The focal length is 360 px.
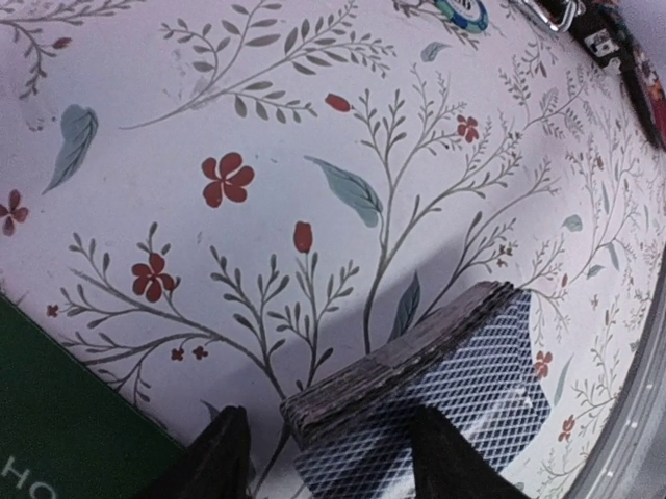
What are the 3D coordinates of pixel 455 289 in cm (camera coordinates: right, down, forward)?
(4.8, 1.7, 13.1)

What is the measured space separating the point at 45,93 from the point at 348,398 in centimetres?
12.8

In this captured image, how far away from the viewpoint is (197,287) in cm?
9.5

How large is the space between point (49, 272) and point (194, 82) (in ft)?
0.236

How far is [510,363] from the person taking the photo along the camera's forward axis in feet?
0.345

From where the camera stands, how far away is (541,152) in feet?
0.539

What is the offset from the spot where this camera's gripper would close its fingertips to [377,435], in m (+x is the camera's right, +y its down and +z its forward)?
(0.012, -0.001, -0.008)

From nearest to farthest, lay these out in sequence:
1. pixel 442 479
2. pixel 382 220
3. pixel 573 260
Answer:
pixel 442 479
pixel 382 220
pixel 573 260

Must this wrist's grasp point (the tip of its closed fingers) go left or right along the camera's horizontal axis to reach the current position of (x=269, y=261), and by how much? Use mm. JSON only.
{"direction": "left", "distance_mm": 18}

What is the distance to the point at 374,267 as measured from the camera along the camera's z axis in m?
0.117

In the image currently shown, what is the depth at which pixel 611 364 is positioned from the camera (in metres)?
0.189

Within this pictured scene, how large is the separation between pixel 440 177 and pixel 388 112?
0.105ft

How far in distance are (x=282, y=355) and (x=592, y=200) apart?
0.212 meters

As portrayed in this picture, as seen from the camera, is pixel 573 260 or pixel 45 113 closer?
pixel 45 113

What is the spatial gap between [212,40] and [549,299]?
0.189 meters

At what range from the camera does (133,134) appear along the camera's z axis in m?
0.090

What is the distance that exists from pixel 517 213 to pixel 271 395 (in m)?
0.131

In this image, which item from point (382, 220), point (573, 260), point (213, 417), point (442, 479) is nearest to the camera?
point (442, 479)

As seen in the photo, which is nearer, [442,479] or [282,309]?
[442,479]

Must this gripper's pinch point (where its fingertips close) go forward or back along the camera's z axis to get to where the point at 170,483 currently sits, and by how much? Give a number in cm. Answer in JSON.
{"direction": "back", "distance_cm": 4.0}

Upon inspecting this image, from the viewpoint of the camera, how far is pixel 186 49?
98 mm

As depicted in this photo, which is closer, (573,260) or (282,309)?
(282,309)

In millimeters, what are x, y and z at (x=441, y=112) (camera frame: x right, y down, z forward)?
(47, -55, 136)

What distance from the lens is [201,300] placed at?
3.74 inches

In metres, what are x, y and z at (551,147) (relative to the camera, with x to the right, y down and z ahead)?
(0.125, -0.055, 0.169)

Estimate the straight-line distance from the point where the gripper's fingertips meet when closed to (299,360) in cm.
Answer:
2.2

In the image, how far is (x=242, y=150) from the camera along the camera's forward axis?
0.338ft
